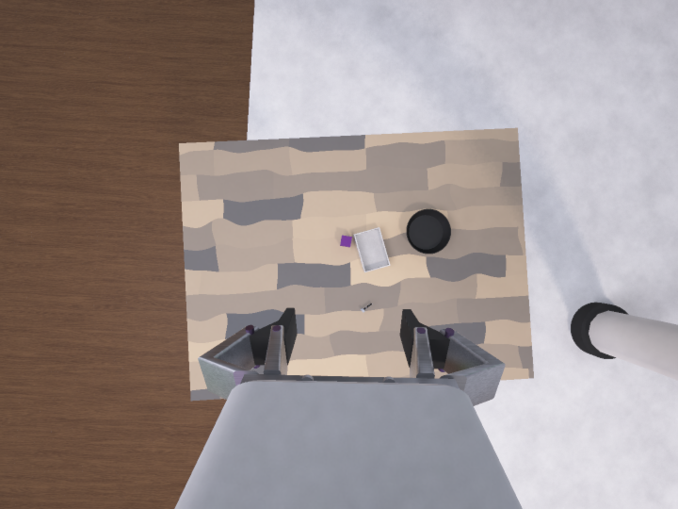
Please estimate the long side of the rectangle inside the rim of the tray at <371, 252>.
62 mm
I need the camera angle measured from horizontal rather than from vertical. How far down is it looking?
89 degrees
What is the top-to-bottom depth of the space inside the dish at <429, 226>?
12 mm
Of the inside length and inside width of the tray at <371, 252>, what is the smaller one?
40 mm
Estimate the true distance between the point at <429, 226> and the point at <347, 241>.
143 mm
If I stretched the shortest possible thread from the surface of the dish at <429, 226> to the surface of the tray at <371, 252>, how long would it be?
38 mm
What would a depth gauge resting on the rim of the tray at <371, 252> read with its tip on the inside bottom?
9 mm
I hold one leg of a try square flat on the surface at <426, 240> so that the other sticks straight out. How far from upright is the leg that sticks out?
0 degrees
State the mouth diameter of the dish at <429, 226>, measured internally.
72 mm
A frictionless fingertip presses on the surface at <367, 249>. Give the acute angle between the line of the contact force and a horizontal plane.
90 degrees
